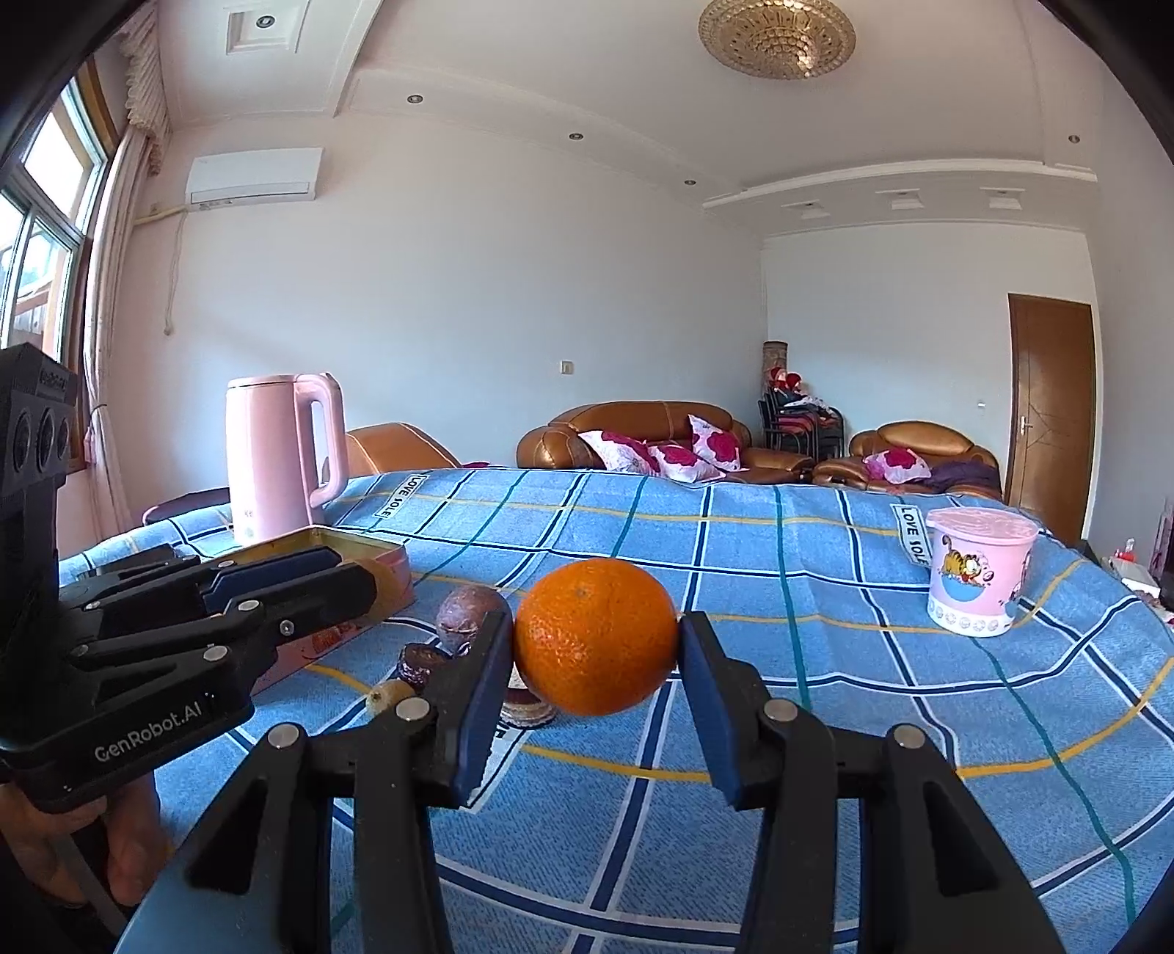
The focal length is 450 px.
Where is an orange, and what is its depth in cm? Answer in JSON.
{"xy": [596, 624], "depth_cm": 10.8}
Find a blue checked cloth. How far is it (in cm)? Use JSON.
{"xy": [596, 839], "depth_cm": 13.8}
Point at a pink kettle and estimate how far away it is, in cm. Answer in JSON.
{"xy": [275, 492], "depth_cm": 45.9}
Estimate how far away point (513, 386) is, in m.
2.716
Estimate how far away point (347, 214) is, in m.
1.859
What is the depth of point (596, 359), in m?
3.045
